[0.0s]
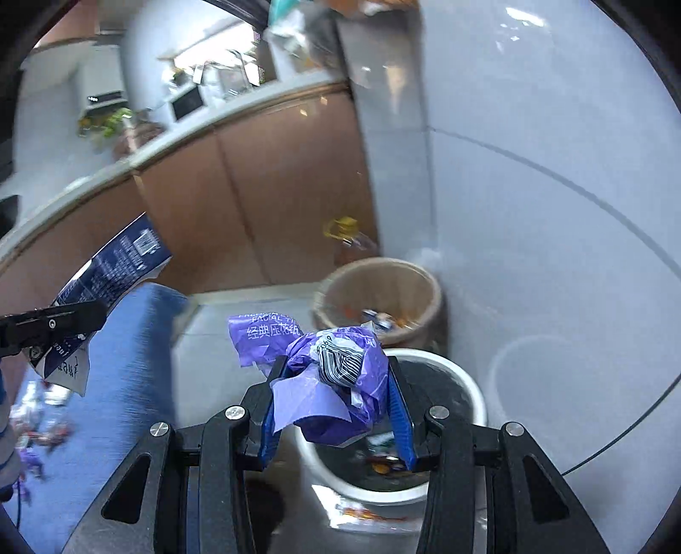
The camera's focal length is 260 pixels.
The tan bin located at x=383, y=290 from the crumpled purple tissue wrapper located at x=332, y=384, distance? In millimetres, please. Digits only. 634
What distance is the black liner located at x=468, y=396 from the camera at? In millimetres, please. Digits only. 311
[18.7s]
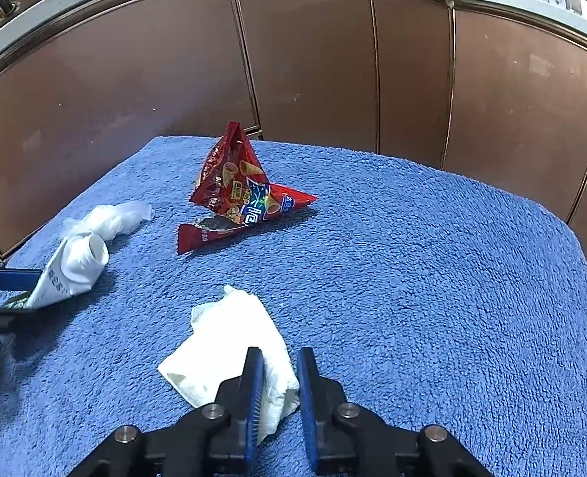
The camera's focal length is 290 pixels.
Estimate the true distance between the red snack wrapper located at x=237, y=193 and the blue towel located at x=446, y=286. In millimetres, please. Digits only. 145
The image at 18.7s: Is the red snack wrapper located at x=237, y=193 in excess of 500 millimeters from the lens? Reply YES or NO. NO.
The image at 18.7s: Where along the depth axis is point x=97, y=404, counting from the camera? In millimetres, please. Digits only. 110
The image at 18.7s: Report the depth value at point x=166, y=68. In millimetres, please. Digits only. 372
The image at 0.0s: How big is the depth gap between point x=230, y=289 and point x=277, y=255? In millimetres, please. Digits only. 144
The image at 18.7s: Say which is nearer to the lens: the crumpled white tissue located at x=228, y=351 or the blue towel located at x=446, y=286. crumpled white tissue
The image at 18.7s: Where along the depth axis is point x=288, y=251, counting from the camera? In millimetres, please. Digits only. 182
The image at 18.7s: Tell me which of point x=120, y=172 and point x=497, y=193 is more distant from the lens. point x=120, y=172
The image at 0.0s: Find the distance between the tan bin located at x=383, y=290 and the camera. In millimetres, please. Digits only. 716
